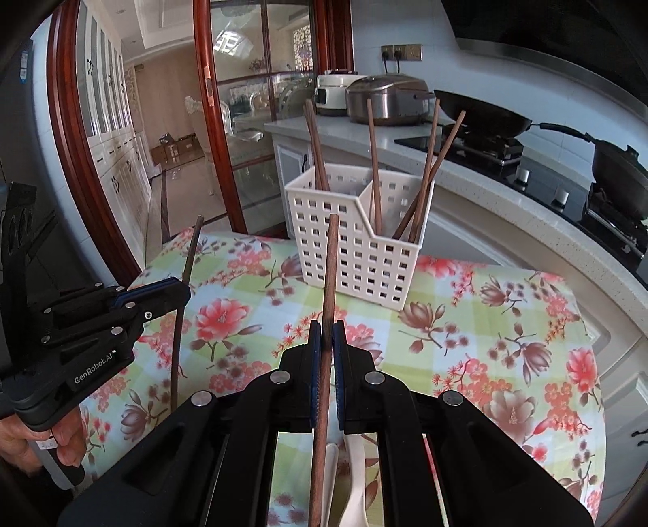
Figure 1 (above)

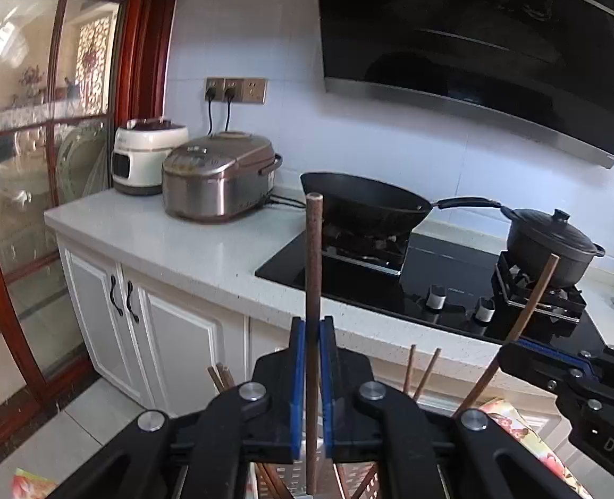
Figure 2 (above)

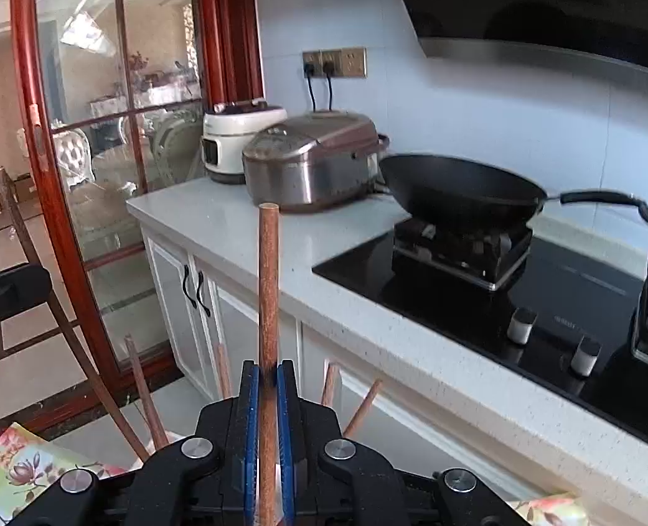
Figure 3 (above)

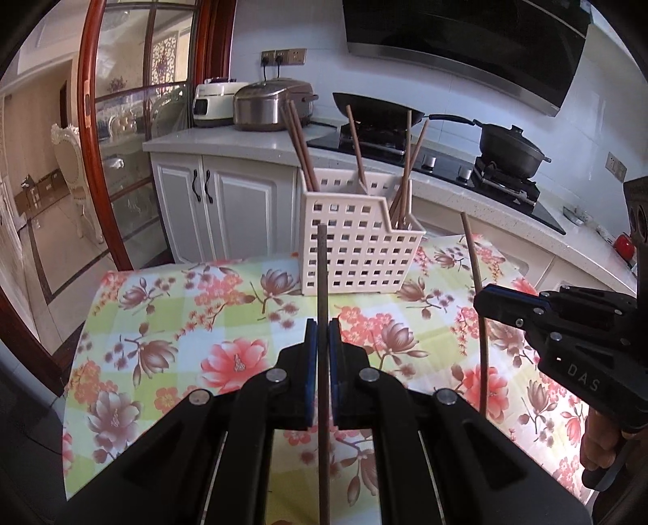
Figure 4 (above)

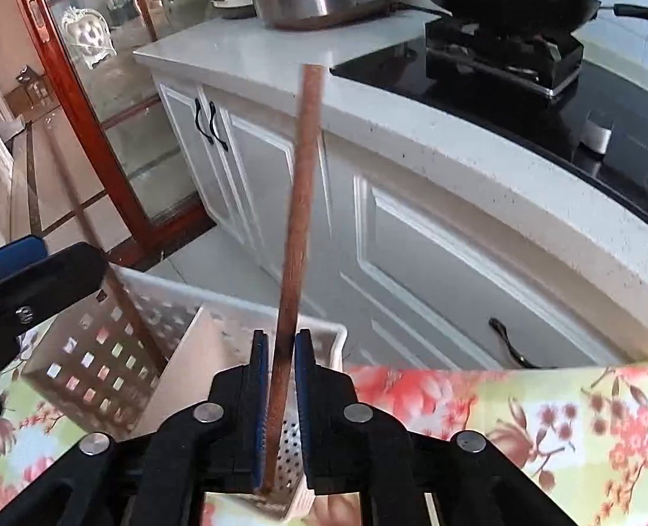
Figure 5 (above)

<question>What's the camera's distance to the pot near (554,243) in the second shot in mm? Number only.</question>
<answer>527</answer>
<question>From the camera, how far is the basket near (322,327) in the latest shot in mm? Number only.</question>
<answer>141</answer>
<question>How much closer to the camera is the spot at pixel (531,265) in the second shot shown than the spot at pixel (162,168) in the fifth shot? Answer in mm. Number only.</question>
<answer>709</answer>
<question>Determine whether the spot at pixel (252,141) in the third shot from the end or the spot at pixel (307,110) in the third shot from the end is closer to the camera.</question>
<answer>spot at pixel (252,141) in the third shot from the end</answer>
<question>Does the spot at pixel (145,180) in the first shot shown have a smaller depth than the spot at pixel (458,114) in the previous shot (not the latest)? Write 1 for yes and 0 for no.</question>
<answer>0</answer>
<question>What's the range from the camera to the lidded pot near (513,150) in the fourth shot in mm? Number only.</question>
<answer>503</answer>
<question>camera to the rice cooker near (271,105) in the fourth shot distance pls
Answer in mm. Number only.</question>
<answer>742</answer>
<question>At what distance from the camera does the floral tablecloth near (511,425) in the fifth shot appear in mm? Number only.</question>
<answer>235</answer>
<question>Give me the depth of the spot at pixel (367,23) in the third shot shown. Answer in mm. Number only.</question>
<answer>936</answer>
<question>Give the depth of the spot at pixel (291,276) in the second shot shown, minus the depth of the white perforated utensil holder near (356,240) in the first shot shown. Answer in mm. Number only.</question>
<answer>376</answer>
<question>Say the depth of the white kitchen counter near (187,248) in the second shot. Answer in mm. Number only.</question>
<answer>697</answer>
